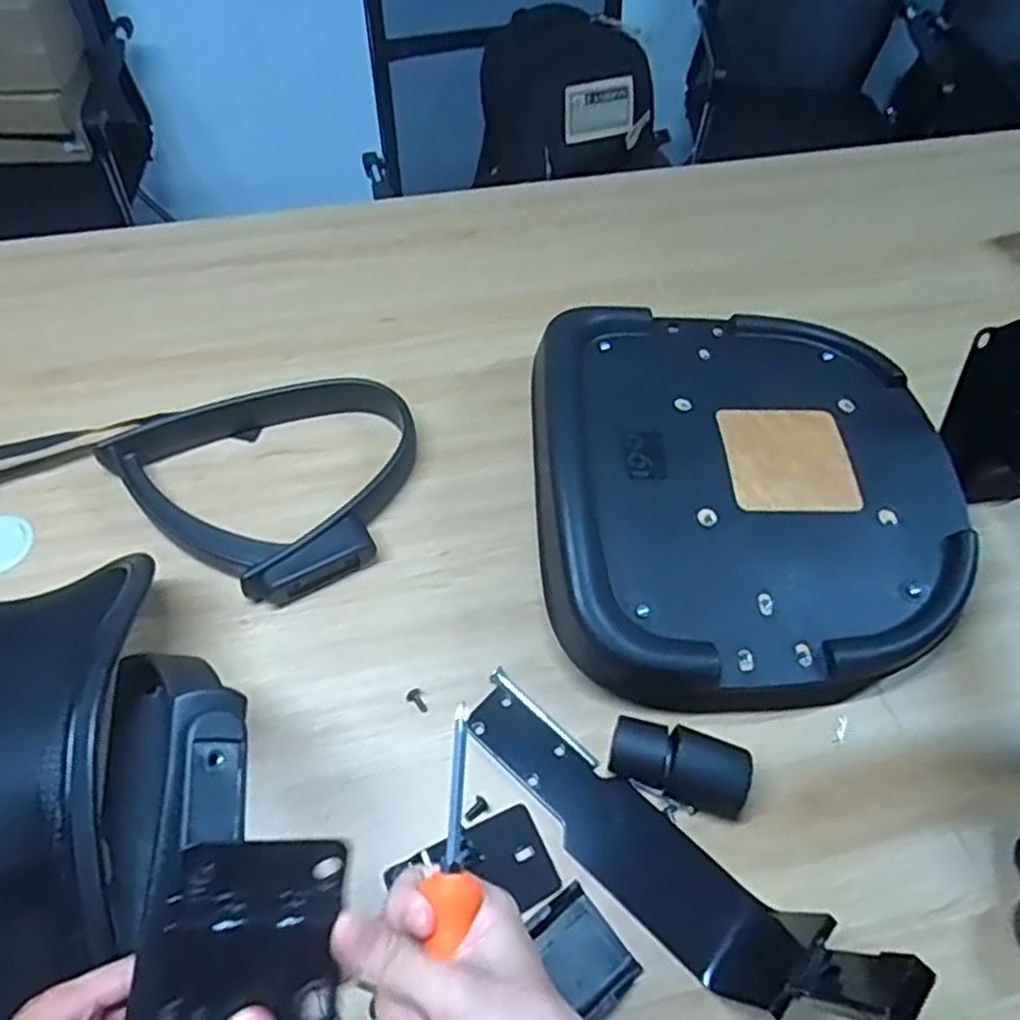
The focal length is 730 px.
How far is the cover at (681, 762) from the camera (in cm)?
60.8
